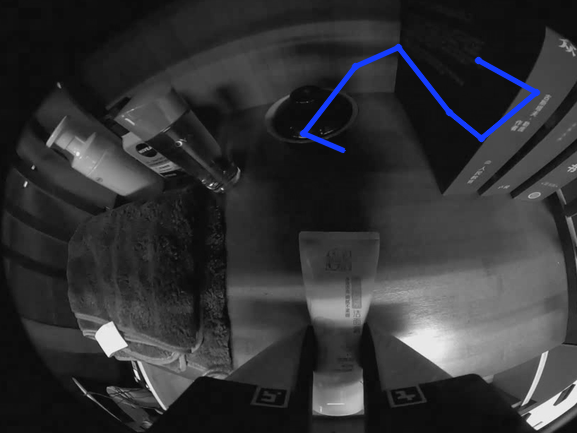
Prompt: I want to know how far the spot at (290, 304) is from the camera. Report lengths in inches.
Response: 6.6in

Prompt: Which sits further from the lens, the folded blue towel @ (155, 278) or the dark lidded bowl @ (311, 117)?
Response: The dark lidded bowl

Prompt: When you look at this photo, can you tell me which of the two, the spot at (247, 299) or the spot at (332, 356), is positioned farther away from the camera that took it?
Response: The spot at (247, 299)

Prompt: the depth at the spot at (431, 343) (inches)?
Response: 4.9in

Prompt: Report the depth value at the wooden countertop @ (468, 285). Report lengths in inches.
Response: 5.2in

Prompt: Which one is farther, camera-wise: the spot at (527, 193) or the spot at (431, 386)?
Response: The spot at (527, 193)

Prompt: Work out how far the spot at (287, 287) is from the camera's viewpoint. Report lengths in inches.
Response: 6.8in

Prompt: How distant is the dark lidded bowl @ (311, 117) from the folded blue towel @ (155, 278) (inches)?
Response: 7.0in

